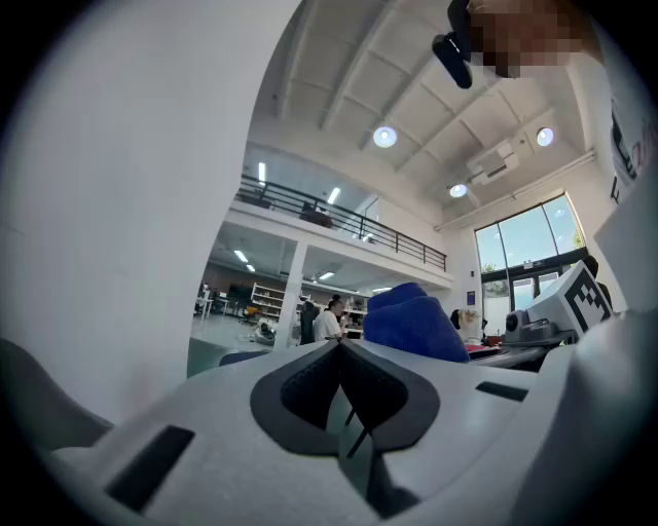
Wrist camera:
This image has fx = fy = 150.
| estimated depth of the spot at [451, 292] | 4.7 m |
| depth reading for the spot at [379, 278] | 5.5 m |
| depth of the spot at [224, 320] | 5.2 m |
